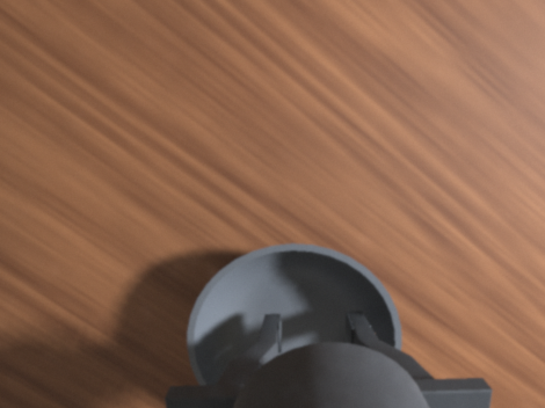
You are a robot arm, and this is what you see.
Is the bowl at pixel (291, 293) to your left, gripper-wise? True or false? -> true
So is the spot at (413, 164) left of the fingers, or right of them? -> right
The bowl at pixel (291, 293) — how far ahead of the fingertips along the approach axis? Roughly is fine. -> 1 centimeter
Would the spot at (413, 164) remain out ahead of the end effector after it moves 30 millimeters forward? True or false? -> false
